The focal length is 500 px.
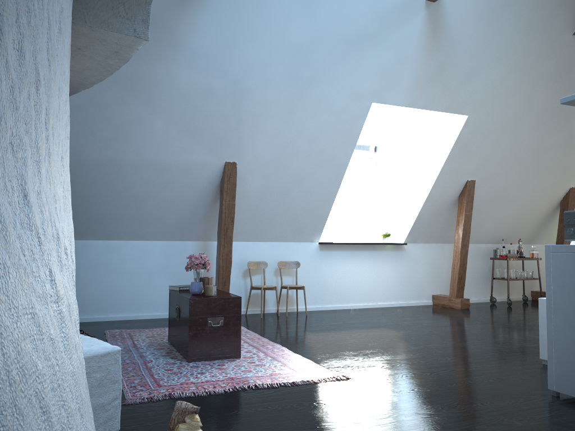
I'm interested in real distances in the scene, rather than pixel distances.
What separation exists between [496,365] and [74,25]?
3.77 metres

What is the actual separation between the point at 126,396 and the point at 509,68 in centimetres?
564

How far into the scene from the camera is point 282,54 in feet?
16.9

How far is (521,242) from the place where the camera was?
785 centimetres

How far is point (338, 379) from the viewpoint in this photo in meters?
3.36

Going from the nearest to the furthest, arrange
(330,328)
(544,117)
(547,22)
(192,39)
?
(192,39) → (330,328) → (547,22) → (544,117)

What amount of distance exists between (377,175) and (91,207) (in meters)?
9.16

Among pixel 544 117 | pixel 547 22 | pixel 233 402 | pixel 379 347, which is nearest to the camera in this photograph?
pixel 233 402

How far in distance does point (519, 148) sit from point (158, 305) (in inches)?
211

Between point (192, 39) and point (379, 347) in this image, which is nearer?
point (379, 347)

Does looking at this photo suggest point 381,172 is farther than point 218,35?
Yes

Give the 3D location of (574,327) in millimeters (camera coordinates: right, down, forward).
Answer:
(1674, 653, 2903)

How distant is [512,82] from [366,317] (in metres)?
3.50

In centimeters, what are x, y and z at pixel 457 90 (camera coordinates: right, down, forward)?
(208, -154, 609)

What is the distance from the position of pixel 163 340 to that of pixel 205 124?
2.29 m

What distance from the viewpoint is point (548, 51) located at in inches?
242

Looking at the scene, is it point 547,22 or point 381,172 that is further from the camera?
point 381,172

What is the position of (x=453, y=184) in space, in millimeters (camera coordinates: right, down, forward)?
(2380, -438, 7120)

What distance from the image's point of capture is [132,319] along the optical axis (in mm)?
5997

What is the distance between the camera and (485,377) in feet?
11.3

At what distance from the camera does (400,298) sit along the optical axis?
7.52m

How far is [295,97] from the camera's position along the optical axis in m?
5.50

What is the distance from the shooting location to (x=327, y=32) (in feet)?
16.8
